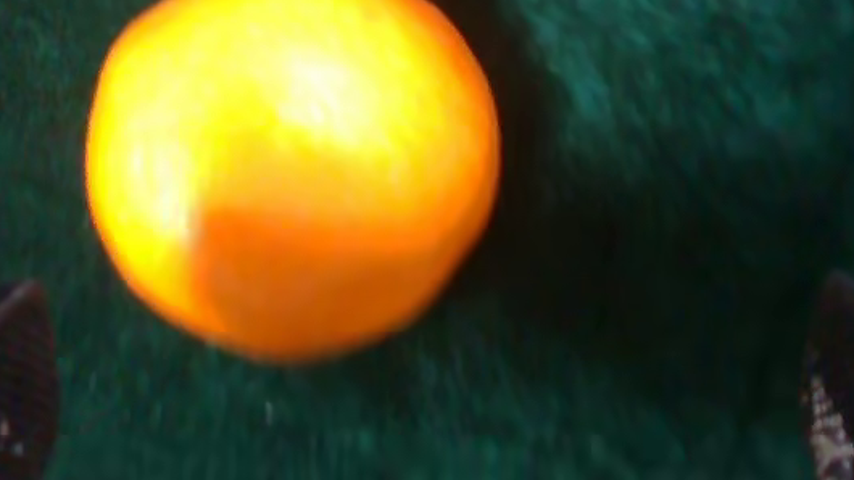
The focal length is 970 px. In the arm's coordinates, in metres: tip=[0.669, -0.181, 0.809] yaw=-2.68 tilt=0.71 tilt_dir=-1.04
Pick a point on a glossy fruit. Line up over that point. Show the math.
Glossy fruit: at (294, 152)
Where the gripper would land: (433, 370)
Error right in the picture ≈ -0.021 m
Error up in the picture ≈ 0.033 m
Picture right, in the arm's axes = (cos(yaw), sin(yaw)) = (cos(-2.68), sin(-2.68)) = (-0.895, -0.445)
Picture up, in the arm's axes = (-sin(yaw), cos(yaw)) = (0.445, -0.895)
Move = error right × picture right + error up × picture up = -0.021 × (-0.895, -0.445) + 0.033 × (0.445, -0.895) = (0.033, -0.020) m
New position = tip + move = (0.669, -0.181) + (0.033, -0.020) = (0.702, -0.201) m
Distance to move = √(0.033² + (-0.020)²) = 0.039 m
Lined up before moving (within 0.02 m)? 0.039 ≥ 0.02, so no
